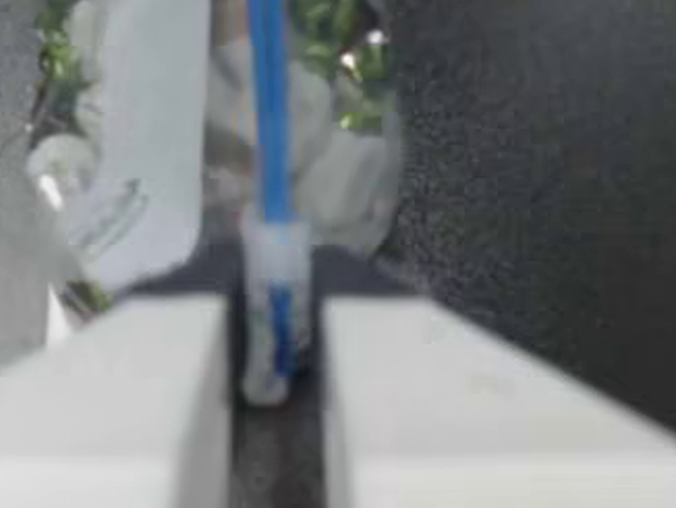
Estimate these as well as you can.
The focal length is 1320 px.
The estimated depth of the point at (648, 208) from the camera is 30.1 centimeters.
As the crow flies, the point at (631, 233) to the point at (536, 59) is 4.5 centimeters.
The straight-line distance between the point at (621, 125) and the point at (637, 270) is 3.4 centimeters.
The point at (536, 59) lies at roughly 30.5 centimeters from the camera.
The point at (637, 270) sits 29.7 centimeters from the camera.
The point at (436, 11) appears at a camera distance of 30.4 centimeters.
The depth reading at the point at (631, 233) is 29.9 centimeters.
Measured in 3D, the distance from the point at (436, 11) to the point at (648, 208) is 6.5 centimeters.
